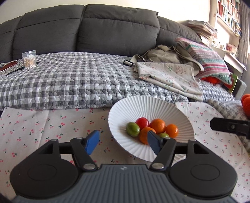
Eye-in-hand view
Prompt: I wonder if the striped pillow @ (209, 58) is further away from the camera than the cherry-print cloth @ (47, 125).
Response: yes

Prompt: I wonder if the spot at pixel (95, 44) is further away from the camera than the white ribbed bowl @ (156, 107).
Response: yes

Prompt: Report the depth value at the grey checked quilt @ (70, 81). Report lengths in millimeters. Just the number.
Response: 324

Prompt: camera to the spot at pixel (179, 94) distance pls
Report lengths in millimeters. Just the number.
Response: 412

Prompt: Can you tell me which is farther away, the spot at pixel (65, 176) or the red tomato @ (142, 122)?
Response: red tomato @ (142, 122)

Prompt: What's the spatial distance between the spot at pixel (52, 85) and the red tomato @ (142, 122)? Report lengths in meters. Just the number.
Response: 0.278

